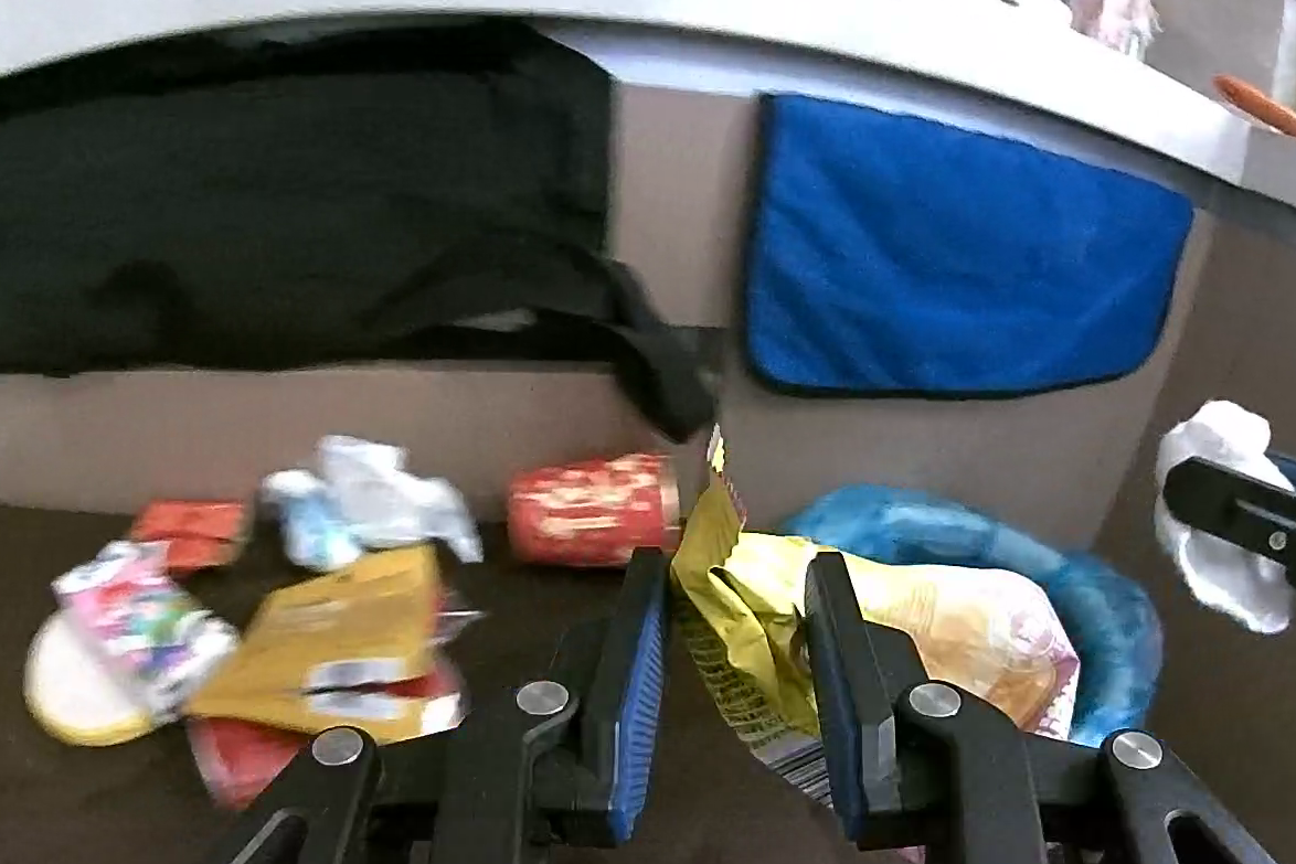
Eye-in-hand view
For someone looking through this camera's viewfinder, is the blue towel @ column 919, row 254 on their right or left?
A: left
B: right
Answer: B: right
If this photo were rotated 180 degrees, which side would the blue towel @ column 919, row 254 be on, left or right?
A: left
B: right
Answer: A: left
